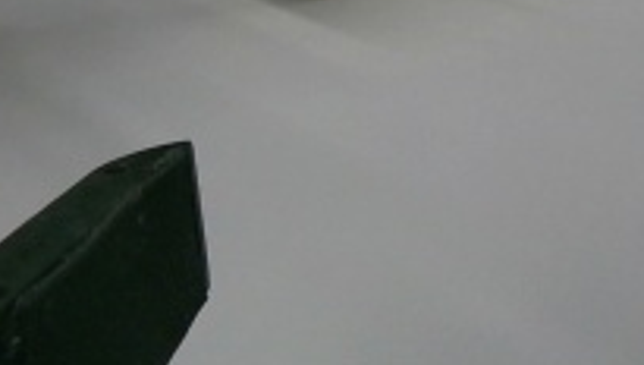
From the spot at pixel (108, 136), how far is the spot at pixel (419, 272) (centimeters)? 14
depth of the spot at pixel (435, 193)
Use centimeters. 22
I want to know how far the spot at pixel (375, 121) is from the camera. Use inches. 10
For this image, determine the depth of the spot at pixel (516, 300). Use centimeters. 18
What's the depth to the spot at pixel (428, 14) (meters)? 0.33
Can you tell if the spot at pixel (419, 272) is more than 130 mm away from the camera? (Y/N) Y.
